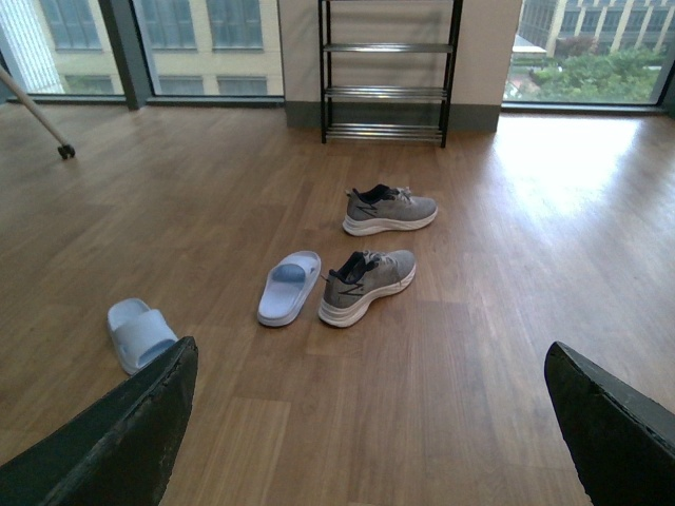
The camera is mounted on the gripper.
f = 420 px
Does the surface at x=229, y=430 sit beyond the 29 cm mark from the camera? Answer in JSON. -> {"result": true}
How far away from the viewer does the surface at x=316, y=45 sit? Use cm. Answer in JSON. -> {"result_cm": 177.4}
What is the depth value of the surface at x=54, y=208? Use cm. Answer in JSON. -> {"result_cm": 130.1}
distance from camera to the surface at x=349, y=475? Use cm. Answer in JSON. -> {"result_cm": 58.7}
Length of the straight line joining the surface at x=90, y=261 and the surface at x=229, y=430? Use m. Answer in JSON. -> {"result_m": 0.652}
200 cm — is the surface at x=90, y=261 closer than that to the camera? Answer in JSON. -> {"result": true}
